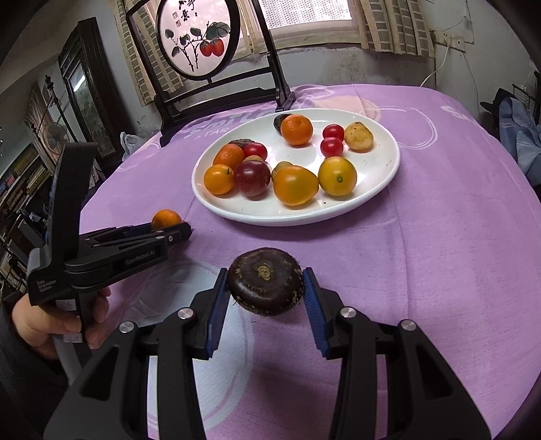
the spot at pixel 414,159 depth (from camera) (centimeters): 19.8
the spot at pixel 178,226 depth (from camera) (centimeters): 19.9
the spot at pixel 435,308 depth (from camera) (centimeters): 10.2
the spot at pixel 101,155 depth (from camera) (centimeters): 134.2
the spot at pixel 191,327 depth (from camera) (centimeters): 7.2
